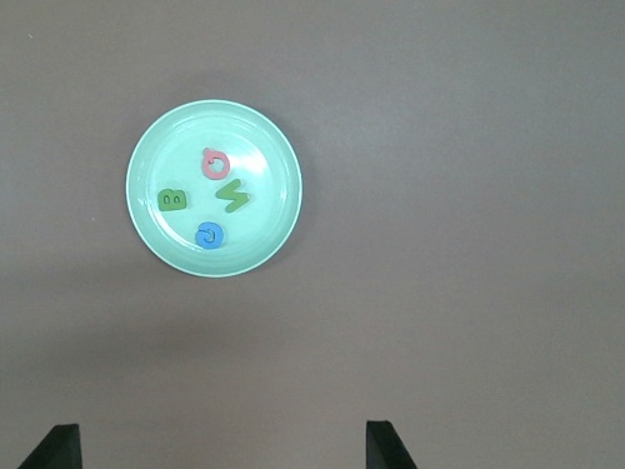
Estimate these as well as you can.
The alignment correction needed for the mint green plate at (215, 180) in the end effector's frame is 3 cm left and 10 cm up.
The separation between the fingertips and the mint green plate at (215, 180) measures 43 cm.
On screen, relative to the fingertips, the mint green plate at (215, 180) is higher.
